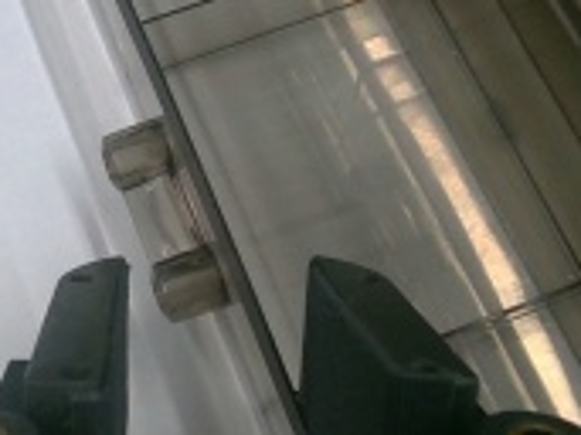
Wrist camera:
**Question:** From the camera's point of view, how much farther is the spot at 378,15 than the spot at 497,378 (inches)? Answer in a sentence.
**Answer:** The extra depth of the spot at 378,15 over the spot at 497,378 is 1.2in.

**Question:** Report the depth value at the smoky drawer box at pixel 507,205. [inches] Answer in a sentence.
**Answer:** The estimated depth of the smoky drawer box at pixel 507,205 from the camera is 5.7in.

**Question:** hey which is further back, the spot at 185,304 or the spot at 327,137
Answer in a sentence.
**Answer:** Ranking the spot at 185,304 and the spot at 327,137 by depth, the farther comes out as the spot at 327,137.

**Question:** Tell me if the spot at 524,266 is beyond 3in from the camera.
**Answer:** yes

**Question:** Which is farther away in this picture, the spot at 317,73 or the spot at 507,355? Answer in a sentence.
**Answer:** Between the spot at 507,355 and the spot at 317,73, the one that lies farther from the camera is the spot at 317,73.

